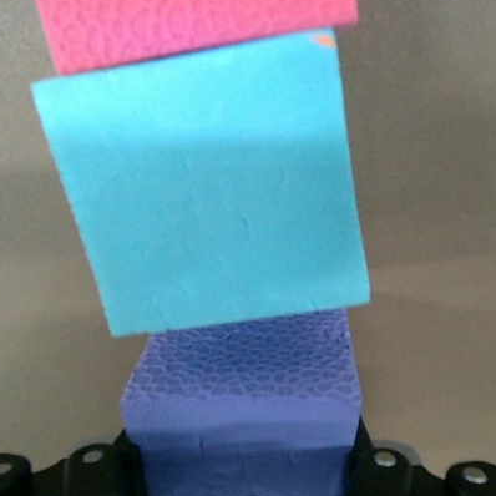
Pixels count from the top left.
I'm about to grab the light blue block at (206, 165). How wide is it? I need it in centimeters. Roughly 5.6cm
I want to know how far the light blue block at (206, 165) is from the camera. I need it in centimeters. Roughly 9.5cm
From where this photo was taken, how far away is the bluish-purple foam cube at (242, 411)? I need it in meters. Roughly 0.115m
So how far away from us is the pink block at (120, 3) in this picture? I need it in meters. Roughly 0.086m
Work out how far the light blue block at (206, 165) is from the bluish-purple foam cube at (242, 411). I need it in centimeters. Roughly 5.9cm
